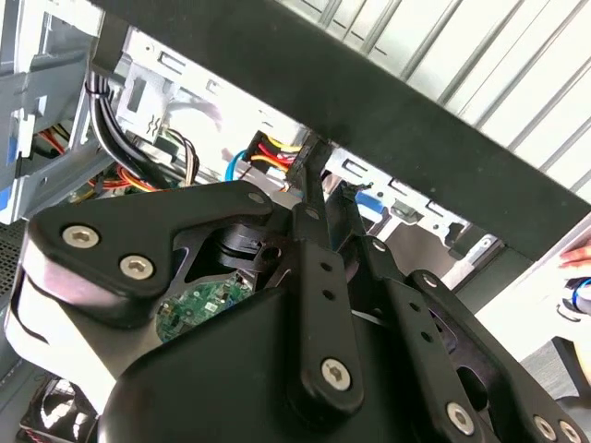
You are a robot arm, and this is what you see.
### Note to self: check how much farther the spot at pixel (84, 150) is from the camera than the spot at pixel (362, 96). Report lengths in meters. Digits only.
0.110

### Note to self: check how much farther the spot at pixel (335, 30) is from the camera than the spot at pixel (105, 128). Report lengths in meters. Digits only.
0.074

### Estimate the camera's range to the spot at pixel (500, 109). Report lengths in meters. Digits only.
0.314

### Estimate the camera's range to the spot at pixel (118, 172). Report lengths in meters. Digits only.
0.279

